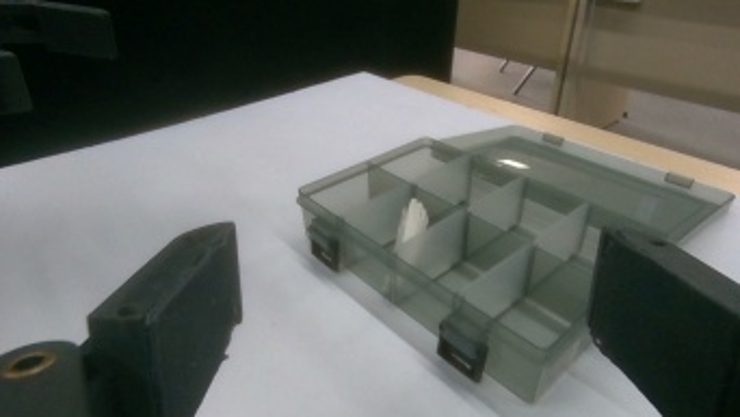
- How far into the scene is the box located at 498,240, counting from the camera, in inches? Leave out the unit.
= 11.1
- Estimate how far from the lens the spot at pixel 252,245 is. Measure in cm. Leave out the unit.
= 34.2
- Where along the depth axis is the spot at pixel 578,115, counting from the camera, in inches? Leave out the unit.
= 69.1
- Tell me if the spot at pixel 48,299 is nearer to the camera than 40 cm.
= yes
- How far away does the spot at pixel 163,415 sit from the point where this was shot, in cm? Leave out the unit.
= 6.2
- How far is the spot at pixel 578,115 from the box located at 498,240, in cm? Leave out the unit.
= 167.4
